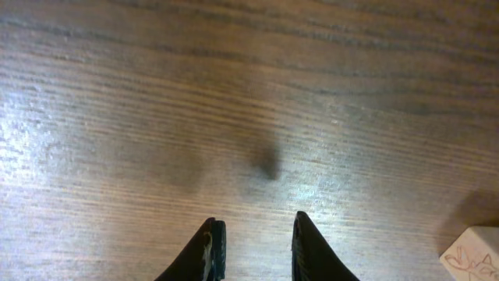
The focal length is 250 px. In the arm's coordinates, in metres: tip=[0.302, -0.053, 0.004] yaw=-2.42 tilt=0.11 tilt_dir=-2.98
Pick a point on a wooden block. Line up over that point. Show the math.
Wooden block: at (470, 258)
Spot straight below the gripper: (244, 199)
Error right in the image ≈ 0.121 m
Error up in the image ≈ -0.044 m
Image right, in the arm's axes = (cos(yaw), sin(yaw)) = (cos(-2.42), sin(-2.42)) = (-0.751, -0.661)
Image up, in the arm's axes = (-sin(yaw), cos(yaw)) = (0.661, -0.751)
Move = error right · image right + error up · image up = 0.121 · (-0.751, -0.661) + (-0.044) · (0.661, -0.751) = (-0.120, -0.047) m
Target = tip + move = (0.302, -0.053) + (-0.120, -0.047) = (0.182, -0.100) m
Length of the move = √((-0.120)² + (-0.047)²) = 0.129 m
Already lined up (within 0.02 m)? 0.129 ≥ 0.02, so no
